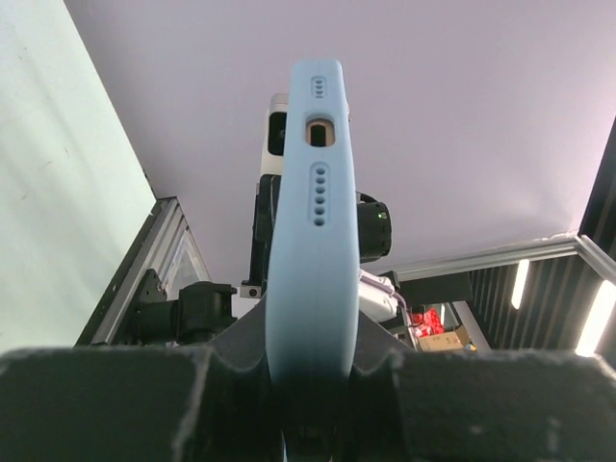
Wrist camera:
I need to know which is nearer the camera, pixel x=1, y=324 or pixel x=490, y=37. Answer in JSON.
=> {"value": "pixel x=1, y=324"}
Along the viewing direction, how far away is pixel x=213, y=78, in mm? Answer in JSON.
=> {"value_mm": 662}
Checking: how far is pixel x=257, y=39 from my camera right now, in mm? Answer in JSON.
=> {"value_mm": 631}
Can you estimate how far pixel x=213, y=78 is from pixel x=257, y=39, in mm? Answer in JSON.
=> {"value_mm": 103}
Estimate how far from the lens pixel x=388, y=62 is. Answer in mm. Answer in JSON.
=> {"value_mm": 664}
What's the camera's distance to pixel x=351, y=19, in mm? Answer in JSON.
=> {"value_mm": 622}
